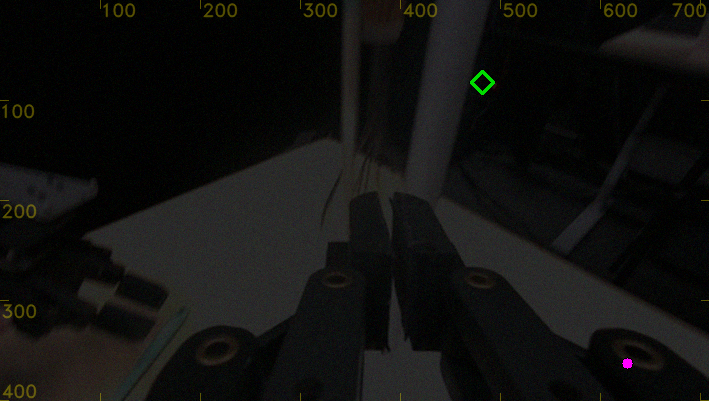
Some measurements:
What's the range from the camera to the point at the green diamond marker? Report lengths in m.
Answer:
1.90 m
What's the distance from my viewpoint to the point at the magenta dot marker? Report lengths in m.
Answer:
0.05 m
